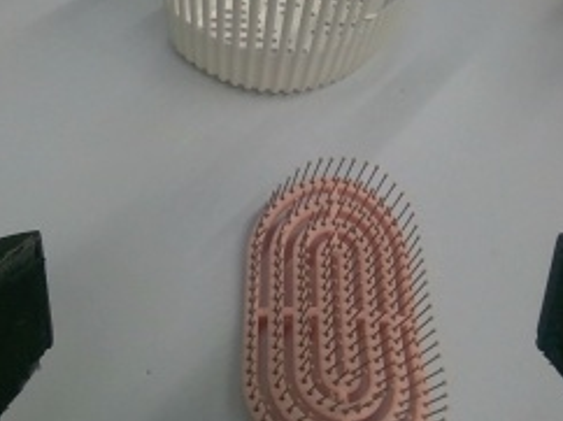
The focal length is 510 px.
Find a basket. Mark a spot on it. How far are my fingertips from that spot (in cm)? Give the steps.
Where the fingertips would meet: at (292, 250), depth: about 11.4 cm
Basket: at (280, 1), depth: about 22.0 cm
Ahead = object depth - fingertip depth = 22.0 - 11.4 = 10.6 cm
Right of the fingertips: about 0.4 cm
Down from the fingertips: about -10.2 cm
Total distance = sqrt(ahead^2 + right^2 + down^2) = sqrt(10.6^2 + 0.4^2 + (-10.2)^2) = 14.7 cm
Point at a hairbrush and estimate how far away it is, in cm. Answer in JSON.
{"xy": [343, 373], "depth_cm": 18.8}
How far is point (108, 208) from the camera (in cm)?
23.3
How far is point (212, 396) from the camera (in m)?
0.194
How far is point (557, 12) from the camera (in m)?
0.342
